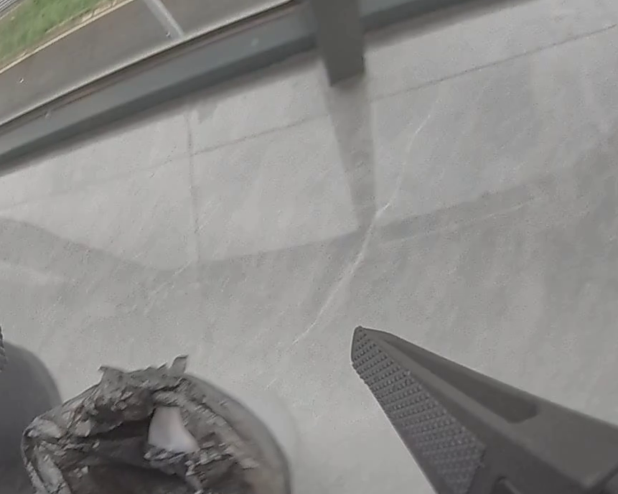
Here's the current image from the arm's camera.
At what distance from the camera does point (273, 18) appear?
58.9 cm.
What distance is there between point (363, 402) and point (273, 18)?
62.2 cm.
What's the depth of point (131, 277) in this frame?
59.7 cm.
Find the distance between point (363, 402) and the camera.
51.7 cm.
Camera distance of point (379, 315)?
53.7 cm.
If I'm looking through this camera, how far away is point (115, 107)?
62.1 cm.
